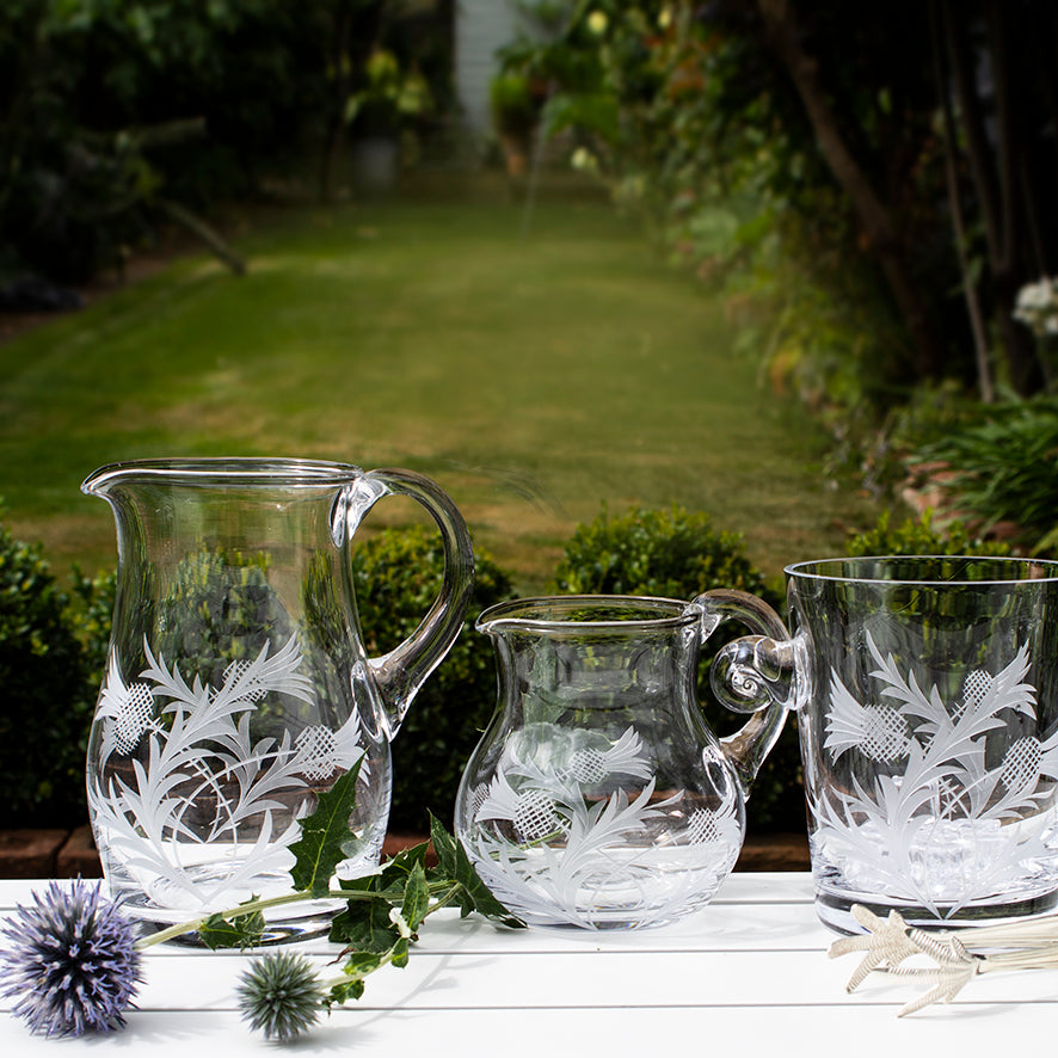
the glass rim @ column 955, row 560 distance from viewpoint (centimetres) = 96.0
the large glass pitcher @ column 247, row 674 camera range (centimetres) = 91.4
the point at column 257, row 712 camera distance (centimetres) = 91.4
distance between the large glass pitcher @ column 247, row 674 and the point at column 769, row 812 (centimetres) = 56.6
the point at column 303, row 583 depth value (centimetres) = 94.0
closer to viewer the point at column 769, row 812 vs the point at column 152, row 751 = point at column 152, row 751
